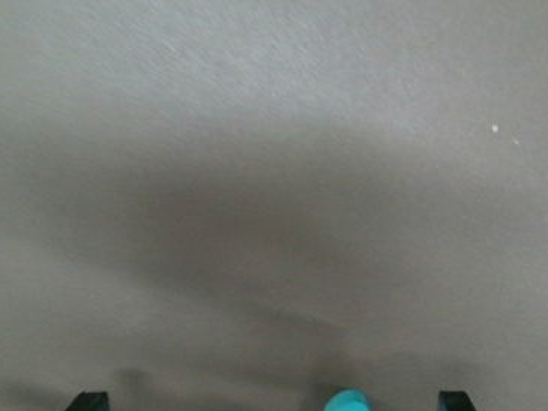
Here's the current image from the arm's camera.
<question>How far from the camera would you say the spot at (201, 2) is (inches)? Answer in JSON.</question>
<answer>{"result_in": 6.3}</answer>
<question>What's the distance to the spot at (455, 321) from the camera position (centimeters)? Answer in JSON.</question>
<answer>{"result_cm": 17.4}</answer>
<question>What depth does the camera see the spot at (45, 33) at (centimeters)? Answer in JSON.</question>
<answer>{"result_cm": 16.0}</answer>
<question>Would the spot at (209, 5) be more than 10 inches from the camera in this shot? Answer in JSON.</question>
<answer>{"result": false}</answer>
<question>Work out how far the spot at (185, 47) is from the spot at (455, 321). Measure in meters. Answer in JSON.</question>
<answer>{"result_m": 0.113}</answer>
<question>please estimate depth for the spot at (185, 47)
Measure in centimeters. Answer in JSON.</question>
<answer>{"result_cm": 16.1}</answer>
